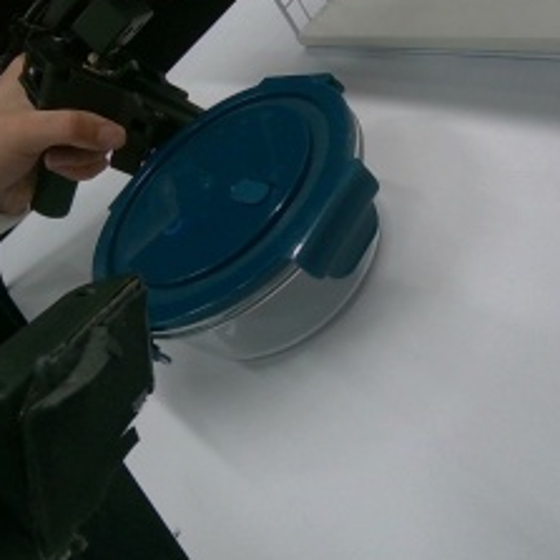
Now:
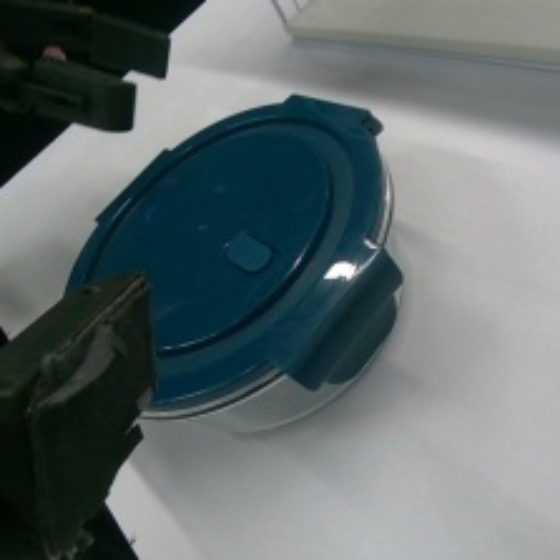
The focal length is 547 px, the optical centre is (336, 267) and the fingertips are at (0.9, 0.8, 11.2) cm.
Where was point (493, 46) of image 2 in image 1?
[497, 41]
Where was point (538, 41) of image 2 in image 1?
[540, 33]
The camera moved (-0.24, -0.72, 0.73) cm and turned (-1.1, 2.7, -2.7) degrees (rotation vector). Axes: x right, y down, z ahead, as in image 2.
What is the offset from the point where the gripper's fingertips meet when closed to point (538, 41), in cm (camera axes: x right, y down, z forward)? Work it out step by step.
In image 1: (540, 33)
Lens distortion: small, but there's too little parallax to triangulate reliably
Estimated depth ≈ 28.3 cm
Right of the camera = (x - centre x) * depth / focal length = (538 - 336) * 28.3 / 547 = 10.5 cm
Down from the camera = (y - centre y) * depth / focal length = (41 - 267) * 28.3 / 547 = -11.7 cm
From the fingertips = (right, down, depth) - fingertips = (10.5, -11.7, 28.3) - (0.9, 0.8, 11.2) = (9.6, -12.5, 17.1) cm
Would closing now pinch that exact spot? no
